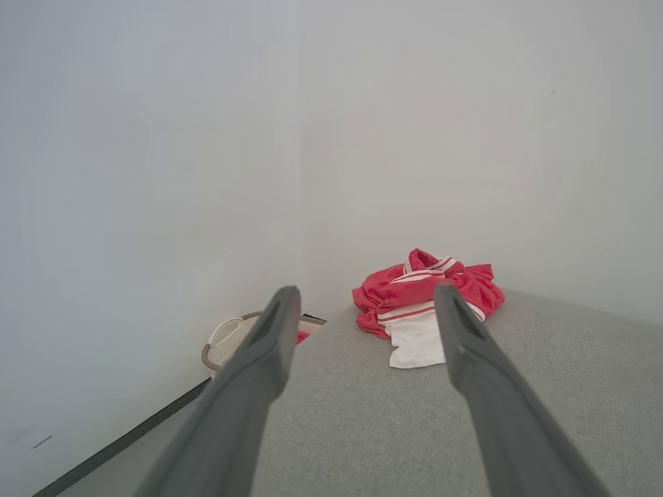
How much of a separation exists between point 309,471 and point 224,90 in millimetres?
705

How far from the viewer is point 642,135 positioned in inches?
20.11

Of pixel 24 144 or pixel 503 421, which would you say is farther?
pixel 24 144

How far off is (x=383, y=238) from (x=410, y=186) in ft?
0.499

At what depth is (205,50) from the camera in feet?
2.197

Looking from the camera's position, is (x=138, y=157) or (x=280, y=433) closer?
(x=280, y=433)

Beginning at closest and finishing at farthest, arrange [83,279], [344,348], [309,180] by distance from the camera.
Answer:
1. [344,348]
2. [83,279]
3. [309,180]

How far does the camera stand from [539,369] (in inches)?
13.55

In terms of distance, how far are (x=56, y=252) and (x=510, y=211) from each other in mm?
798

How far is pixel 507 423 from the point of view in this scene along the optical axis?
58 millimetres

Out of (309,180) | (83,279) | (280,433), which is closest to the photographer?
(280,433)

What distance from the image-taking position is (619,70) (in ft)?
1.636

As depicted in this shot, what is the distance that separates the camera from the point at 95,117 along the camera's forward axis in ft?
1.822

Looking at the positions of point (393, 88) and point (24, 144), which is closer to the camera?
point (24, 144)

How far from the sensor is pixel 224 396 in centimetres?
7.0

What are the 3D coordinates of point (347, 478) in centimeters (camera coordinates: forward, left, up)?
(28.5, -1.3, -19.1)

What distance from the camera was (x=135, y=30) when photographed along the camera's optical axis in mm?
567

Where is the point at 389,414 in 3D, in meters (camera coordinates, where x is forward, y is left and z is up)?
(0.330, -0.056, -0.161)

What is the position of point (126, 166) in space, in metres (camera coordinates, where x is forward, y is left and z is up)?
(0.608, 0.347, 0.141)

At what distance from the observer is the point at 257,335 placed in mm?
86

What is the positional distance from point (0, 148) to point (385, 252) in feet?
2.317

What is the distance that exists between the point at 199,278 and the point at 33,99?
412mm

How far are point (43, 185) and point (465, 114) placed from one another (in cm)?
72.0
